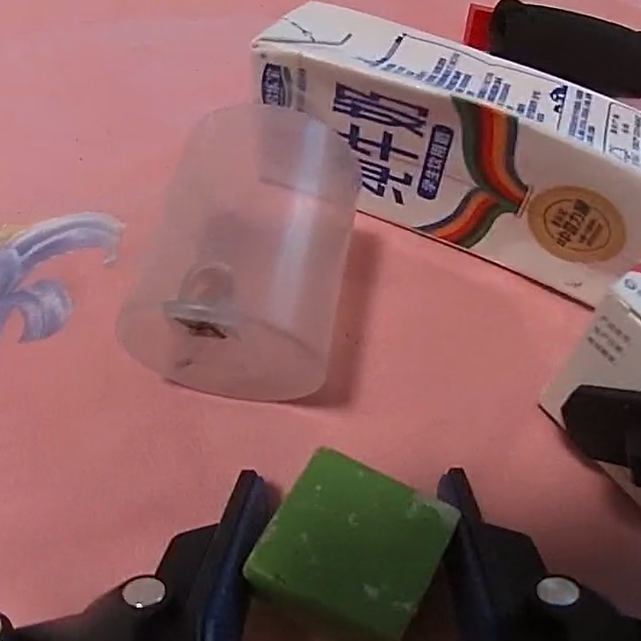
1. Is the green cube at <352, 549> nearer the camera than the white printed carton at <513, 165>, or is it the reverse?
the green cube
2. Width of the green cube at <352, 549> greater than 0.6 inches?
yes
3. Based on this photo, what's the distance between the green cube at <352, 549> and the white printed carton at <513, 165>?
around 9.4 centimeters
